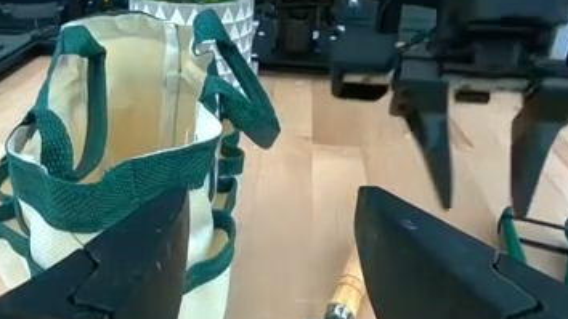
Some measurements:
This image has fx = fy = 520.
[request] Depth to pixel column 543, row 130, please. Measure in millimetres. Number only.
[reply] 336
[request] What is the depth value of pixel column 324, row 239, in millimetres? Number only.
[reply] 394
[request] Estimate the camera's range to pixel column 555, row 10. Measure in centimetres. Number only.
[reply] 29.0
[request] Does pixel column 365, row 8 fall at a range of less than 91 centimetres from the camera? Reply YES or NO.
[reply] NO
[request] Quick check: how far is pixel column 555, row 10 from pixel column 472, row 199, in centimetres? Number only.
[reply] 20.5
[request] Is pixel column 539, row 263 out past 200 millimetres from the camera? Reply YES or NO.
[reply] YES
